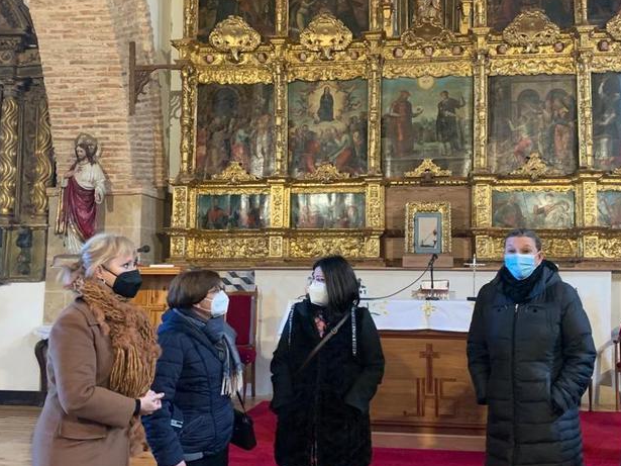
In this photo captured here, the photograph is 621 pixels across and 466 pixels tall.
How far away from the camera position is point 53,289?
9.00 m

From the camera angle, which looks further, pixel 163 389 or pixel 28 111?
pixel 28 111

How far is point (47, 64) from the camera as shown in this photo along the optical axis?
28.9 ft

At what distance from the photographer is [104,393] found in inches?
97.4

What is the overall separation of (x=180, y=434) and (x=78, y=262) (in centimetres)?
86

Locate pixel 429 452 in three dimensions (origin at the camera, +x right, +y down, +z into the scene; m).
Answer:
(0.93, 1.70, 5.41)

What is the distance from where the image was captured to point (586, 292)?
7.67m

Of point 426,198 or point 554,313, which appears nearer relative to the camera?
point 554,313

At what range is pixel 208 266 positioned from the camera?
352 inches

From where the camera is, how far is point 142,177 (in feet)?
30.2

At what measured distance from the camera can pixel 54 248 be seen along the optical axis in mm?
9025

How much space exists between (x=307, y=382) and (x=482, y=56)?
6.38 metres

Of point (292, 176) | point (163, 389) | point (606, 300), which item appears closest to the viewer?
point (163, 389)

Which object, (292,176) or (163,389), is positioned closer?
(163,389)

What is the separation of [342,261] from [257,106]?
624cm

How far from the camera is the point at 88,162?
28.7 ft

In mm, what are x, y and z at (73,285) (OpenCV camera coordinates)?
(-846, 188, 2584)

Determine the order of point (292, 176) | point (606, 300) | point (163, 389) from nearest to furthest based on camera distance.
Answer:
point (163, 389), point (606, 300), point (292, 176)

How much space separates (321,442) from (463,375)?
8.84ft

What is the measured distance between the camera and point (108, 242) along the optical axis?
2.65 meters

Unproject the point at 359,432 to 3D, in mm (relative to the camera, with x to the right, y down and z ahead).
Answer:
(227, 910, 3212)

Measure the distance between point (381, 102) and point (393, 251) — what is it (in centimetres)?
188

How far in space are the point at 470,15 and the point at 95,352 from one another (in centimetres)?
744
